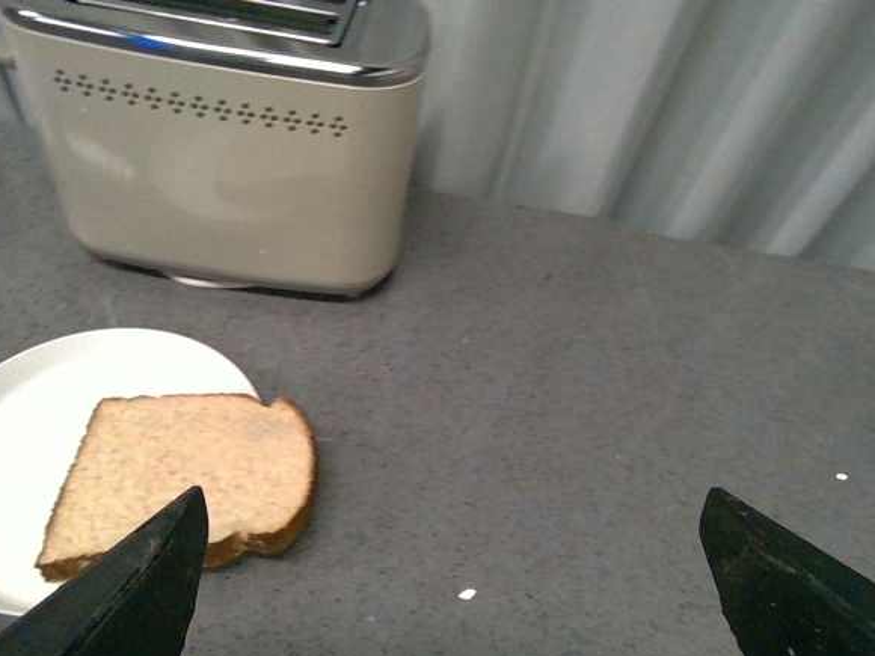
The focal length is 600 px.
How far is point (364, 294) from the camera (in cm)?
47.3
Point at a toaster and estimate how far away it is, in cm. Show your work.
Location: (230, 139)
Opposite edges: (46, 147), (414, 147)
Size in the image = 414 - 46 = 368 px
Real size ~ 23.6 cm
Depth = focal length * real size / size in the image = 600 * 23.6 / 368 = 38.5 cm
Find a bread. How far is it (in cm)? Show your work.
Location: (148, 448)
Opposite edges: (60, 491), (314, 468)
Size in the image = sqrt((314 - 60)**2 + (491 - 468)**2) = 255 px
Real size ~ 13.3 cm
Depth = focal length * real size / size in the image = 600 * 13.3 / 255 = 31.3 cm
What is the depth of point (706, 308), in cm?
52.1
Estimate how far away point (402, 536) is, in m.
0.34
